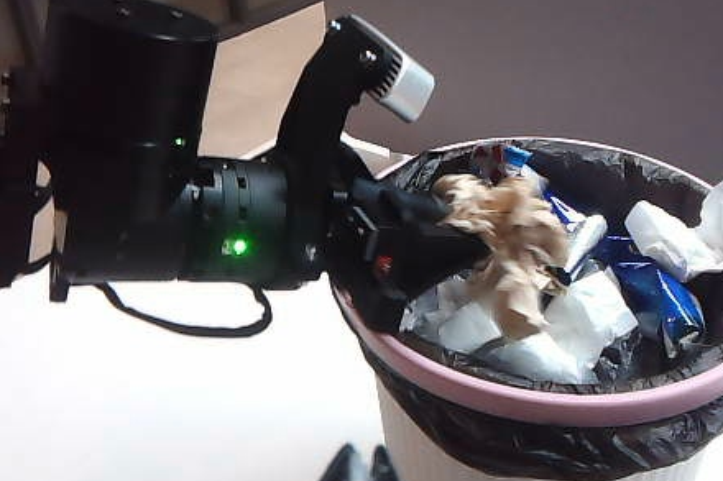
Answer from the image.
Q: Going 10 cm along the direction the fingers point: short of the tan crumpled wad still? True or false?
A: True
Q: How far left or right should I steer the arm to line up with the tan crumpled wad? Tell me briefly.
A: 5 cm right, more or less.
